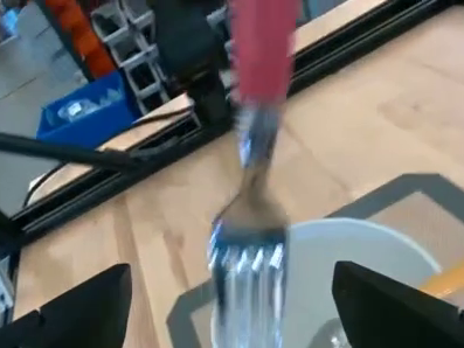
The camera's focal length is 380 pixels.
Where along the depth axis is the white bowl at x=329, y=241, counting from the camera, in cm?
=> 28.4 cm
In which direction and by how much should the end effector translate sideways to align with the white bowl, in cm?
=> 9.0 cm to the right
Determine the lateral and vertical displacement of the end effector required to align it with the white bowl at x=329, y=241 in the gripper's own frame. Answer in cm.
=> 9.0 cm to the right, then 6.4 cm down
